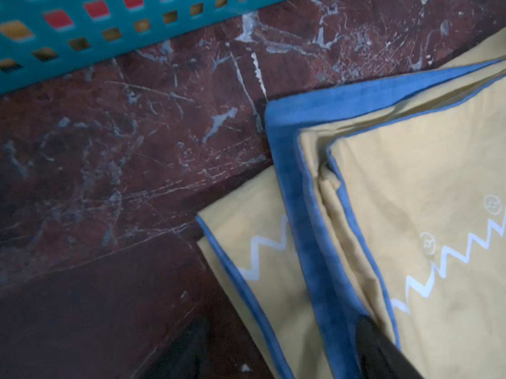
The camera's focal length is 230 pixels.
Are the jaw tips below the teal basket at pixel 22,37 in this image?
yes
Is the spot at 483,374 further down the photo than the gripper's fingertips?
yes
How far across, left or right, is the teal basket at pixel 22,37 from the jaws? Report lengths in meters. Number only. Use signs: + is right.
-0.074
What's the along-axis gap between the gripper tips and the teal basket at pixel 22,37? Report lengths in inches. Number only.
0.7
